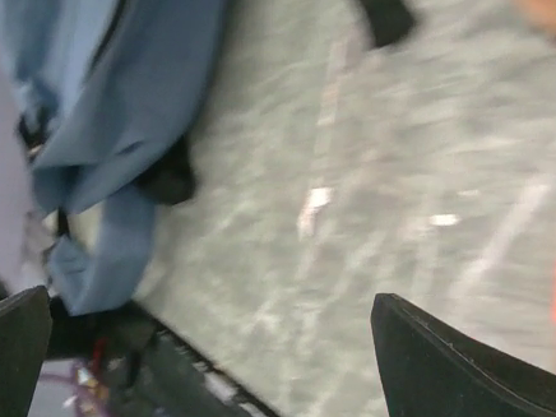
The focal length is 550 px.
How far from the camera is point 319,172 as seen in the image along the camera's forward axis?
12.06 inches

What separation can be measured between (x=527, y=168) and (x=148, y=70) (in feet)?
0.810

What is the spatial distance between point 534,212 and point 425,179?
51 millimetres

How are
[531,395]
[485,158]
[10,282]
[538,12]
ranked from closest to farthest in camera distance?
[531,395], [538,12], [485,158], [10,282]

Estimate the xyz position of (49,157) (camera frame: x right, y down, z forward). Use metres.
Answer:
(-0.154, -0.034, 0.361)

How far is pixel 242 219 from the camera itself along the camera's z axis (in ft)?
1.177

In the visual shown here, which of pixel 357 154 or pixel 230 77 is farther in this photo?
pixel 230 77

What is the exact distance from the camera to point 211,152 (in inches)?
15.45

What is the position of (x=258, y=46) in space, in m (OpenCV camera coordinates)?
(-0.013, -0.103, 0.356)

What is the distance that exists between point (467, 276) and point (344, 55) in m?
0.132

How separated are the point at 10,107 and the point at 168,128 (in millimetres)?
439

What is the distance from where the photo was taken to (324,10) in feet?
1.016

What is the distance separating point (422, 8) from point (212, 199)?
191 mm

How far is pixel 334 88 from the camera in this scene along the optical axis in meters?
0.300

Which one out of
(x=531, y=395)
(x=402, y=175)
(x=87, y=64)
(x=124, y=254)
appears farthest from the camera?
(x=124, y=254)

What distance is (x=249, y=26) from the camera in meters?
0.364

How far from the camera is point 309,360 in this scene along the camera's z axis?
0.304 metres

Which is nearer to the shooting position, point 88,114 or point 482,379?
point 482,379

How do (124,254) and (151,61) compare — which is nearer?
(151,61)

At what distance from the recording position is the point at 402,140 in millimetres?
264

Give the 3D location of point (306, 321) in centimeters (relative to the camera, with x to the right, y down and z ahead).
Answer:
(1.5, 6.3, 30.7)

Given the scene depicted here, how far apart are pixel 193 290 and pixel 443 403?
0.317 meters

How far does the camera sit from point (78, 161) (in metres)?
0.375
